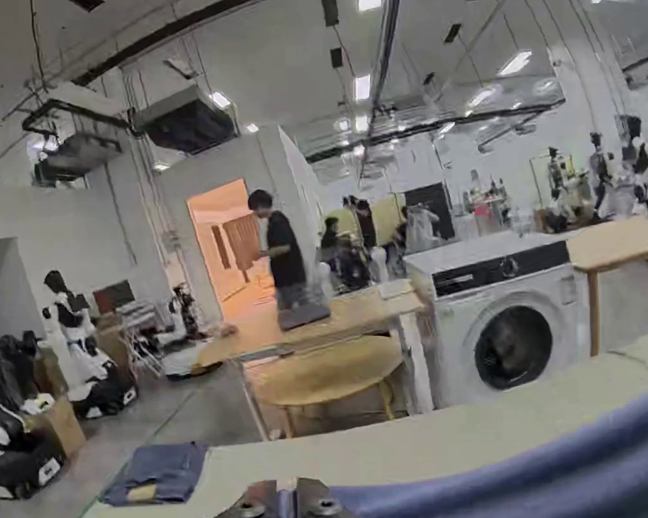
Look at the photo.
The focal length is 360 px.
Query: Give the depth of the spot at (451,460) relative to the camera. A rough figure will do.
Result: 0.6 m
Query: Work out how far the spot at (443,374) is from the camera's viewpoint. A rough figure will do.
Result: 1.3 m
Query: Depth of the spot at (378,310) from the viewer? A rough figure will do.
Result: 1.4 m
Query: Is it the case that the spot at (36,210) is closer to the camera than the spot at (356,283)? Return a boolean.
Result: false
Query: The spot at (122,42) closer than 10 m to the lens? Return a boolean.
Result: true
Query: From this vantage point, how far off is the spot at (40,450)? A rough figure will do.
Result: 1.7 m
